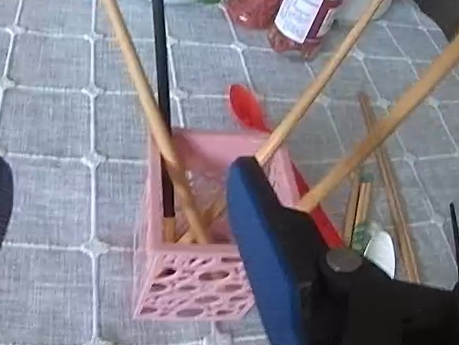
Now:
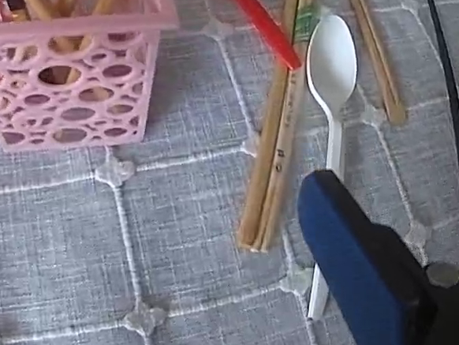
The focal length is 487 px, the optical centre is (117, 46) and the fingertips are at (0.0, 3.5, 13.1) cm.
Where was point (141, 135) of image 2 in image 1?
[241, 315]
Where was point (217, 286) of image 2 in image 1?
out of view
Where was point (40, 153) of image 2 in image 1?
[161, 322]
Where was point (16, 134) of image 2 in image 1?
[150, 308]
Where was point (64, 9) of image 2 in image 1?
[208, 222]
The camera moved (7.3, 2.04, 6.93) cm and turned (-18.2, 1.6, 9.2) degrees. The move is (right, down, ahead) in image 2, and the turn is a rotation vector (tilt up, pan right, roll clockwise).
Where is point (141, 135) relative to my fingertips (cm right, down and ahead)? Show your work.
Match in image 1: (241, 315)
Lens distortion: too large to triangulate
Depth ≈ 21.9 cm
Right of the camera = (x − centre x) × depth / focal length = (141 − 117) × 21.9 / 487 = 1.1 cm
Down from the camera = (y − centre y) × depth / focal length = (135 − 46) × 21.9 / 487 = 4.0 cm
From the fingertips = (right, down, depth) − fingertips = (1.1, 4.0, 21.9) − (0.0, 3.5, 13.1) = (1.1, 0.5, 8.8) cm
Between the fingers? no
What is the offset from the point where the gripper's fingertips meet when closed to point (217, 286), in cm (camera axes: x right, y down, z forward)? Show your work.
Match in image 1: out of view, so can't triangulate
Depth ≈ 18.8 cm
Right of the camera ≈ 4.3 cm
Down from the camera ≈ 10.3 cm
From the fingertips = (right, down, depth) − fingertips = (4.3, 10.3, 18.8) − (0.0, 3.5, 13.1) = (4.3, 6.8, 5.7) cm
Between the fingers? no
